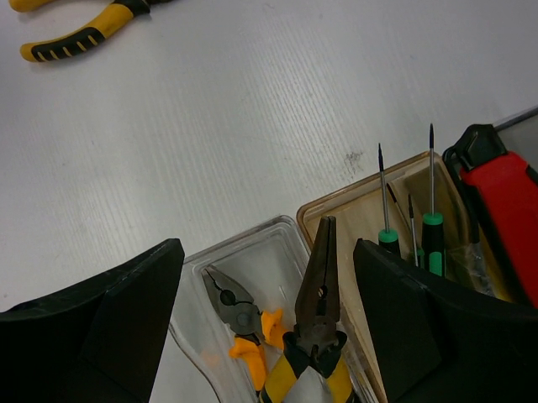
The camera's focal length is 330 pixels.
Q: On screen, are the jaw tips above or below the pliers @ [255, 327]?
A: above
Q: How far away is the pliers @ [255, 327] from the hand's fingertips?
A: 8.7 centimetres
